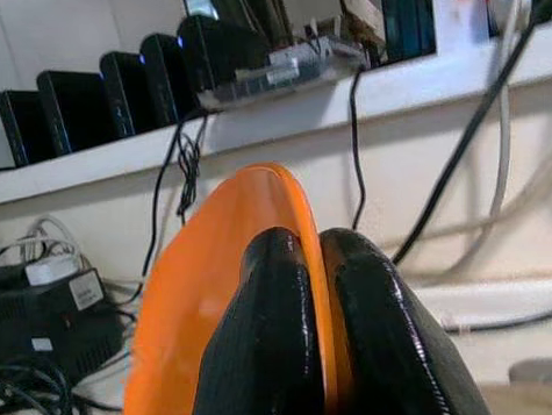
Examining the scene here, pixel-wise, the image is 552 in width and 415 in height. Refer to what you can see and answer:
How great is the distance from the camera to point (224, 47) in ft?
1.73

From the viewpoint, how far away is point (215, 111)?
46.3cm

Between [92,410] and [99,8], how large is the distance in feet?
2.69

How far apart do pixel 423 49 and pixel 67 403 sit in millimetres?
450

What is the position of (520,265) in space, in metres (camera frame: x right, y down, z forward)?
(0.218, 0.052, 0.413)

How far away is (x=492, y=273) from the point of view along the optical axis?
424 millimetres

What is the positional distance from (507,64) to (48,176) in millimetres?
520

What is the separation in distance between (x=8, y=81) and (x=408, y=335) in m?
0.86

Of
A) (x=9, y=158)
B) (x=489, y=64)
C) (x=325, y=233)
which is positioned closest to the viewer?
(x=325, y=233)

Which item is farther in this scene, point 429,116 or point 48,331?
point 48,331

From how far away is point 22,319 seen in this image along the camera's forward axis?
1.641 feet

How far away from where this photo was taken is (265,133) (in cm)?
44.5

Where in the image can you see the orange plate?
(192,333)

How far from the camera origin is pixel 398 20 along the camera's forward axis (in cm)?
43.6

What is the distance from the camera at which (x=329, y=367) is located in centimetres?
6.6

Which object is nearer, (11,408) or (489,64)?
(489,64)

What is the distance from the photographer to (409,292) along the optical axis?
70mm

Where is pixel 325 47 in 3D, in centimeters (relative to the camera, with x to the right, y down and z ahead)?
(4.1, -13.1, 37.8)
